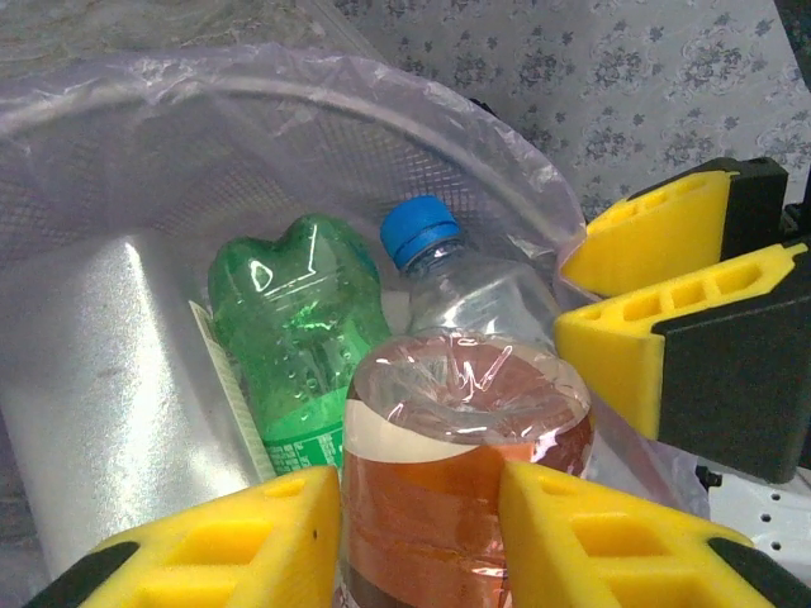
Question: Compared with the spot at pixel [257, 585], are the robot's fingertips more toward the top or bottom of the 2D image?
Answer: top

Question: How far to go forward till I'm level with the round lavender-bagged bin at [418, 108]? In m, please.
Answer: 0.113 m

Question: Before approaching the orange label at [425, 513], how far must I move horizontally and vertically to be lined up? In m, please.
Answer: 0.001 m right, 0.005 m down

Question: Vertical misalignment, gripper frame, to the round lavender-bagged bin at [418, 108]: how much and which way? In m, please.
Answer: 0.059 m up

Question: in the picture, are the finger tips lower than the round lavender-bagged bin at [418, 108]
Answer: yes

